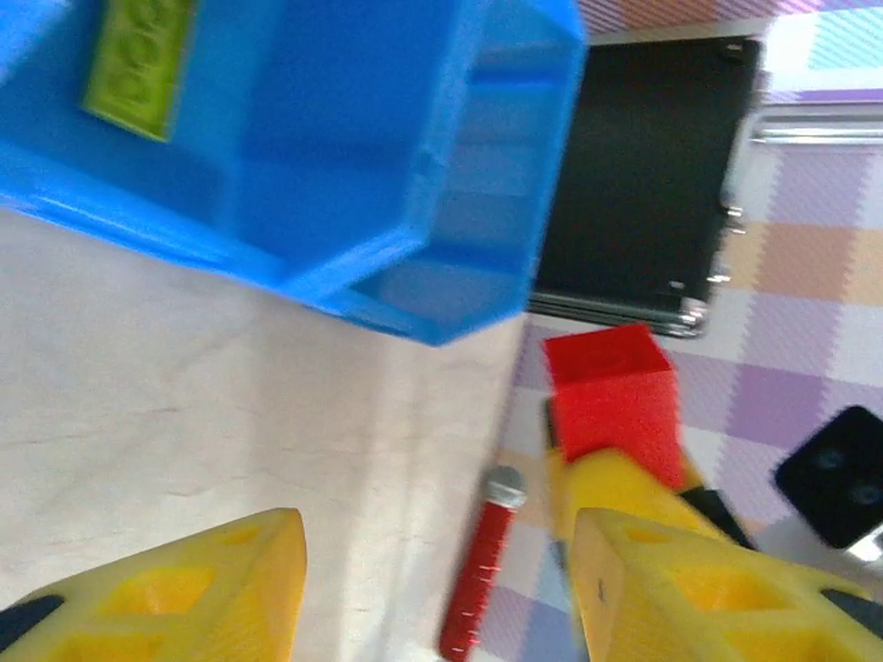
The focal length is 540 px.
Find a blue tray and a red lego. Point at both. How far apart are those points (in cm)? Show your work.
Blue tray: pixel (360, 159), depth ~ 23.7 cm
Red lego: pixel (614, 400), depth ~ 14.1 cm
Offset in the image plane ~ 12.3 cm
Depth offset = 23.7 - 14.1 = 9.6 cm
Straight-line distance = sqrt(offset in the image plane**2 + depth offset**2) = sqrt(12.3**2 + 9.6**2) = 15.6 cm
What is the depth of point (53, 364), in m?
0.220
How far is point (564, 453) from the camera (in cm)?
14.9
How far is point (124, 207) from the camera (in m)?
0.178
